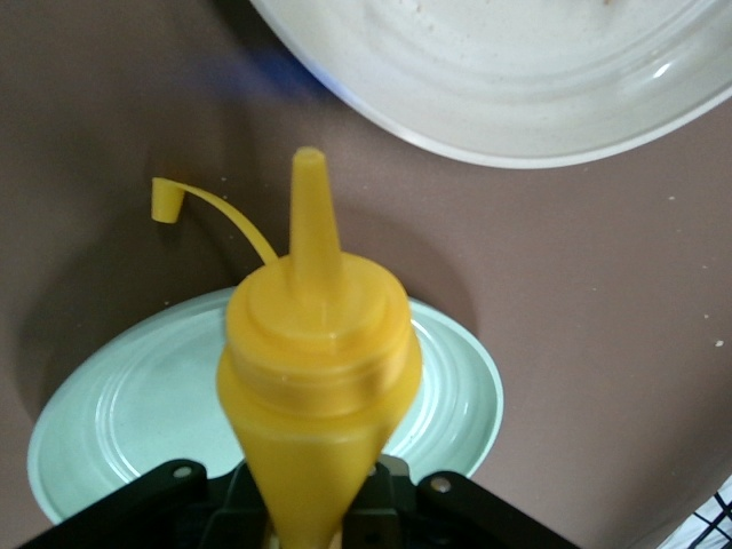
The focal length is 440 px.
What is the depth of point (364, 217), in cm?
16.2
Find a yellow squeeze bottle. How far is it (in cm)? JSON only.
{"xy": [321, 363], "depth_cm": 9.1}
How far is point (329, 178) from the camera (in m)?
0.151
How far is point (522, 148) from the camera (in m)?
0.137
